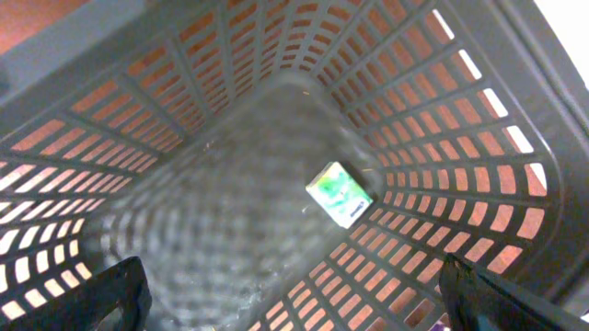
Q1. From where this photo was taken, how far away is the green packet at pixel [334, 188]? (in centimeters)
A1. The distance from the camera to the green packet at pixel [334, 188] is 37.9 cm.

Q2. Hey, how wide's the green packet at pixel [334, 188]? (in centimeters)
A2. From the image, the width of the green packet at pixel [334, 188] is estimated at 7.4 cm.

